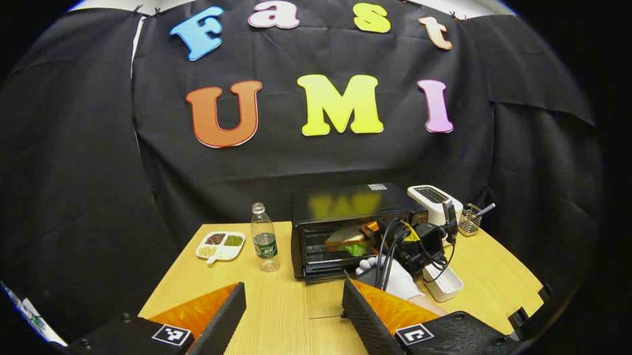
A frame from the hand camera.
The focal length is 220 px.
I'd like to know which is nearer the camera: pixel <330, 340> or pixel <316, 162>.
pixel <330, 340>

Say how far pixel <433, 198> is from pixel <316, 162>.
about 45.4 centimeters

Pixel <305, 273> is how far from the camera?
about 45.5 centimeters

Could you check if pixel <437, 271> is closer to the camera than 20 centimeters?
no

Estimate depth: pixel <248, 243>.
about 61.0 centimeters

closer one? pixel <433, 198> / pixel <406, 176>
pixel <433, 198>

What is the distance between pixel <248, 243> and pixel <305, 273>, measured point to point?
about 24.6 centimeters

